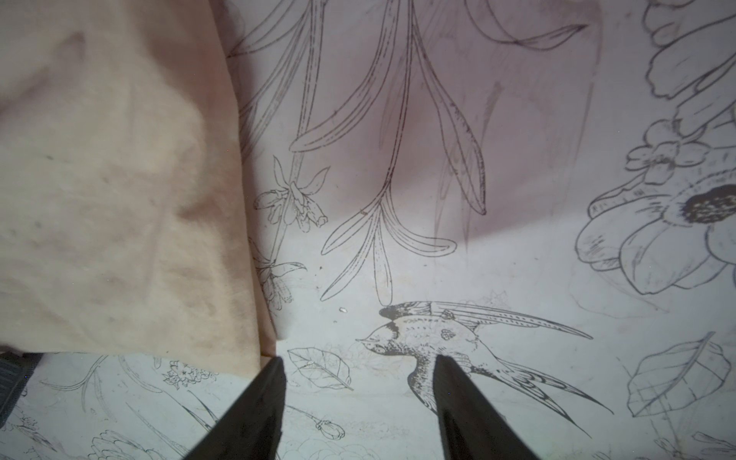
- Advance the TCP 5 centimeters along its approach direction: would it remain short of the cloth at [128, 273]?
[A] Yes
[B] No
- [A] Yes
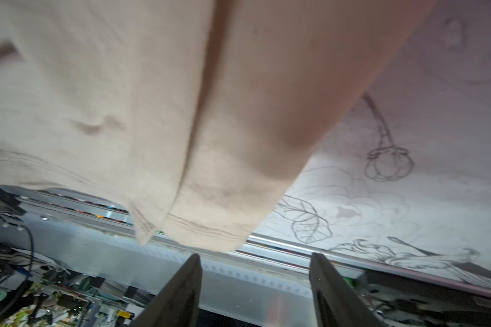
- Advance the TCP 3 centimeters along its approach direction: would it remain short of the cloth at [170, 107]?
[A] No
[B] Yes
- [A] No
